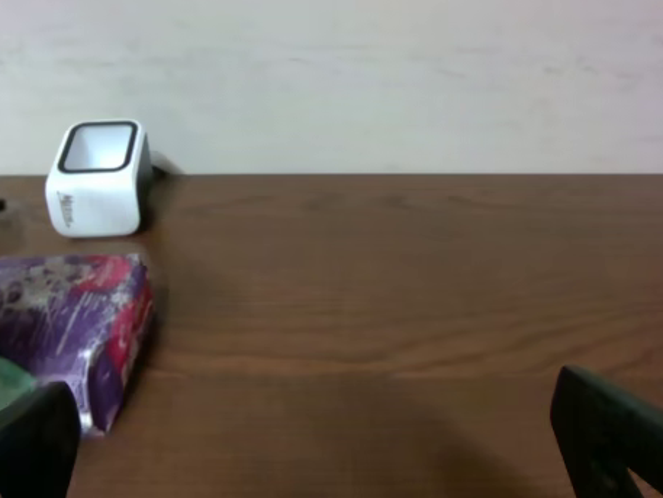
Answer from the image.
The distance from the camera to the purple package seen at (x=63, y=328) comes out to 26.9 cm.
In camera coordinates, the spot at pixel (x=492, y=234) has a depth of 48.8 cm.
The estimated distance from the spot at pixel (x=370, y=465) to the purple package seen at (x=63, y=328) is 19.5 cm.
The spot at pixel (x=370, y=465) is at a depth of 26.4 cm.
From the camera's viewpoint, the farther of the spot at pixel (x=327, y=474) and the scanner seen at (x=100, y=176) is the scanner seen at (x=100, y=176).
Relative to the camera, the spot at pixel (x=493, y=35) sits at a depth of 53.5 cm.
Between the spot at pixel (x=492, y=234) and the scanner seen at (x=100, y=176), the distance is 39.3 cm.
